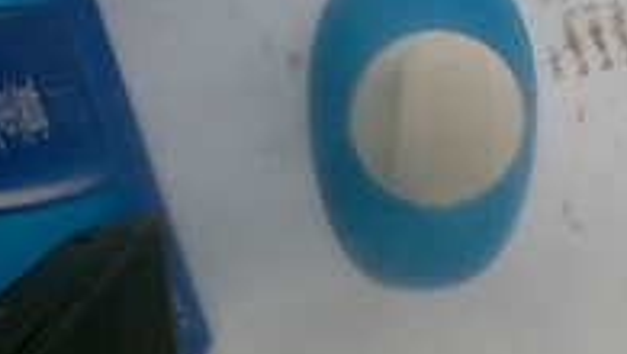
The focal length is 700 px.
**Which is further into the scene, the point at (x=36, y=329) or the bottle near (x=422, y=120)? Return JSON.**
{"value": "bottle near (x=422, y=120)"}

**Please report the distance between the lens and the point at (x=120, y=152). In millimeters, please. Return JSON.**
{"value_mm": 284}

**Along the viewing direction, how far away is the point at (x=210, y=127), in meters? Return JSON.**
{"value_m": 0.311}

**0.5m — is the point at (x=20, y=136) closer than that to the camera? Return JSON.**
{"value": true}

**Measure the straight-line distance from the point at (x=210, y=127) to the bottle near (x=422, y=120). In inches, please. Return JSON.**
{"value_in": 8.0}

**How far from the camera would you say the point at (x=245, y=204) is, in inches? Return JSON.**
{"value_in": 12.5}

